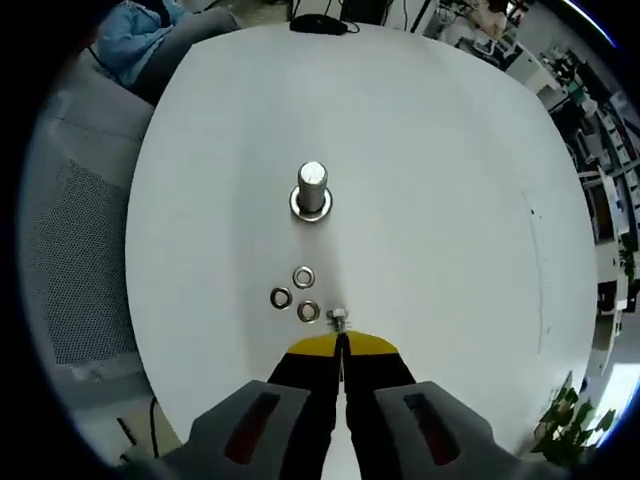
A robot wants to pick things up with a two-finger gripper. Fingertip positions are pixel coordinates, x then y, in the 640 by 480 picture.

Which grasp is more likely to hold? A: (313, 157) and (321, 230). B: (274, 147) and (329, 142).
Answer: A

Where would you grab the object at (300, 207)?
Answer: [[279, 188], [344, 200]]

